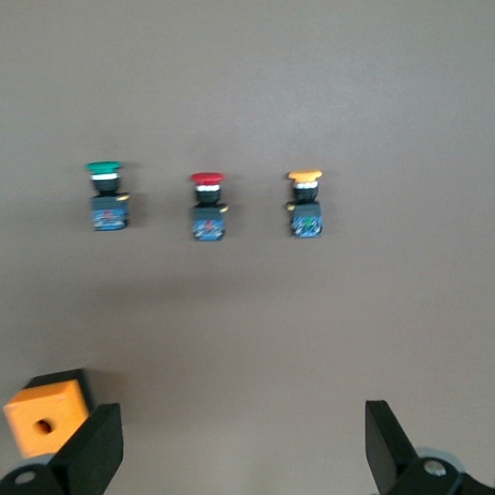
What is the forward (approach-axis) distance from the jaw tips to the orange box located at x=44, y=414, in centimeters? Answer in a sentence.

Looking down the gripper's axis, the fingertips are behind the orange box located at x=44, y=414 by 32cm.

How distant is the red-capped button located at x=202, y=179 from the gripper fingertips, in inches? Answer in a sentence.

Right now, the red-capped button located at x=202, y=179 is 14in from the gripper tips.

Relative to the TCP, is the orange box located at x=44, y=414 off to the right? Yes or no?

no

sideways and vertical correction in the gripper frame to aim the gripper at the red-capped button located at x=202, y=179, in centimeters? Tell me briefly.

Go 6cm to the left and 11cm up.

